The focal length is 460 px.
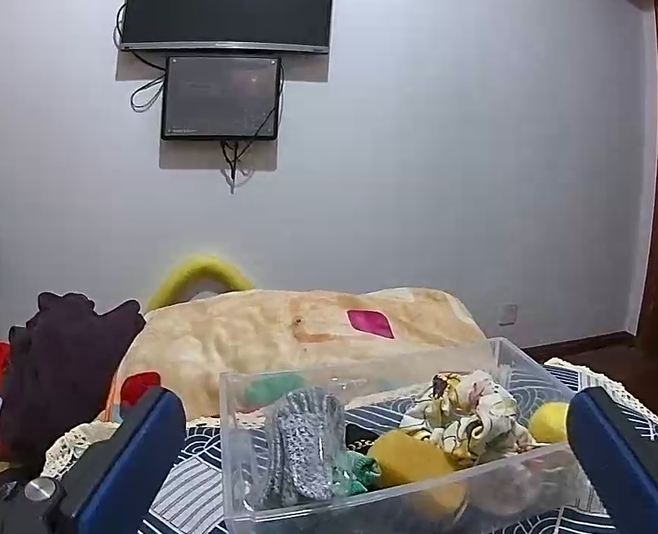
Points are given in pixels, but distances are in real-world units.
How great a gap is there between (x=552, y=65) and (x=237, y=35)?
134.9cm

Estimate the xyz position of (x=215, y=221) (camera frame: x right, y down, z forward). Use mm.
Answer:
(-404, -160, 1601)

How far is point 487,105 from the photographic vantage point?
1.726m

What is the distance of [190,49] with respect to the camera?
55.14 inches

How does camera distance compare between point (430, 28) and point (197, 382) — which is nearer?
point (197, 382)

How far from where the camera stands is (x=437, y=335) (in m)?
0.915

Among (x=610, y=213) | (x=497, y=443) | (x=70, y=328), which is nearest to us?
(x=497, y=443)

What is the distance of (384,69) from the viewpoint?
1609mm

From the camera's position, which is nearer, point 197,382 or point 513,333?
point 197,382

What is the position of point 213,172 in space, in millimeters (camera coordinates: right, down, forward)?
(-406, -327, 1561)

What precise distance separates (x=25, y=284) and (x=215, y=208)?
31.66 inches

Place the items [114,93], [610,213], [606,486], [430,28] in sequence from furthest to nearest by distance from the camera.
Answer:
1. [610,213]
2. [430,28]
3. [114,93]
4. [606,486]

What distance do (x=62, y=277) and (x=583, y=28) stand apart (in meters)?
2.485

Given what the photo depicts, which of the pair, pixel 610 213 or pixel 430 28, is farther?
pixel 610 213

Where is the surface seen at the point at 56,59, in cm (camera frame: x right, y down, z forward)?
(-99.3, -72.3, 132.9)

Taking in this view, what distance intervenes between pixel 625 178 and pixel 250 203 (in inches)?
71.57

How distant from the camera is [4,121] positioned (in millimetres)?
1324

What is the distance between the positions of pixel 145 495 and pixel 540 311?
7.185 ft

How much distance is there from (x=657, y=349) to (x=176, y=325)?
7.529 feet

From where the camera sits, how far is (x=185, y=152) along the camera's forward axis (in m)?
1.522

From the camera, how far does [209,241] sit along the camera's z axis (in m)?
1.612

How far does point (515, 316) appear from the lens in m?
1.993

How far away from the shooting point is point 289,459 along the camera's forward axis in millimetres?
240
